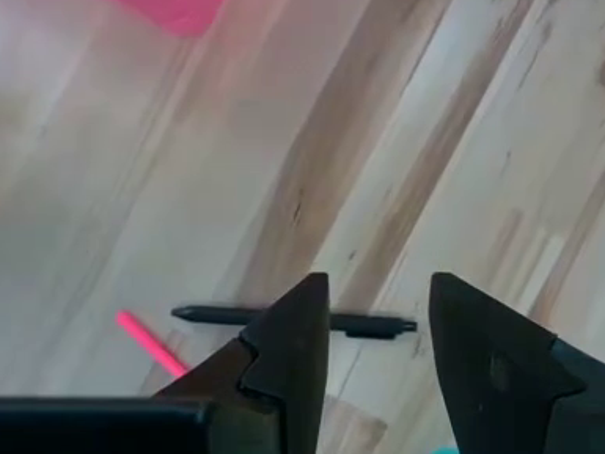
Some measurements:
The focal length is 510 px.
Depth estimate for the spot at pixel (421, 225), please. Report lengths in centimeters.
~30.8 cm
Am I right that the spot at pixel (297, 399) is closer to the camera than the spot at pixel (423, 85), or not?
yep
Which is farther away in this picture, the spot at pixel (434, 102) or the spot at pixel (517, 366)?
the spot at pixel (434, 102)
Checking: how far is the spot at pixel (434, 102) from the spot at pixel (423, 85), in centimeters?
~1.3 cm
